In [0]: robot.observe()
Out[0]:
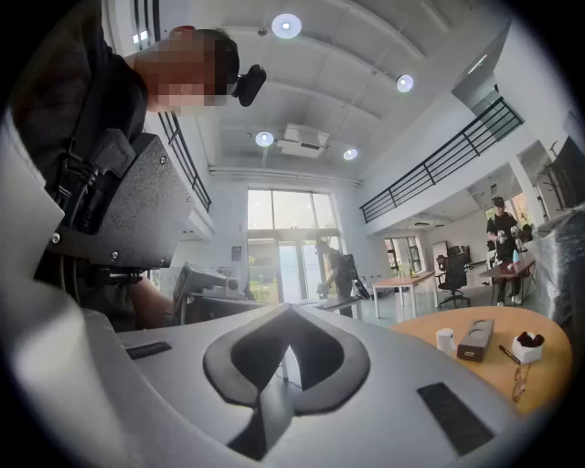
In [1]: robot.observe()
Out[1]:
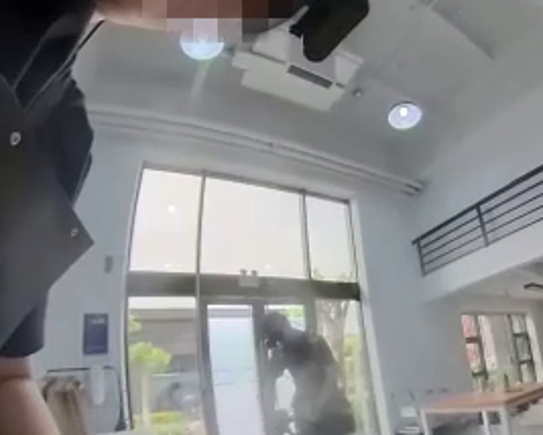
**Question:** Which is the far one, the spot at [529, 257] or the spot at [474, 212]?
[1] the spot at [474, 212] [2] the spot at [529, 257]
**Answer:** [1] the spot at [474, 212]

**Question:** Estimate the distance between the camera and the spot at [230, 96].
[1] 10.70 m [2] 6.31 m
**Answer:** [2] 6.31 m

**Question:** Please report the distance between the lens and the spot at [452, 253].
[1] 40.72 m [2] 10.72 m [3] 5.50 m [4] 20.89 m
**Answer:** [3] 5.50 m

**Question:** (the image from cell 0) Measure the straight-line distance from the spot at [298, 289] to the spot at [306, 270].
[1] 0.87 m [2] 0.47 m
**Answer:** [1] 0.87 m

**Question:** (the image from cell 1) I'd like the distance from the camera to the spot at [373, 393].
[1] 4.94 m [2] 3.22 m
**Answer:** [1] 4.94 m

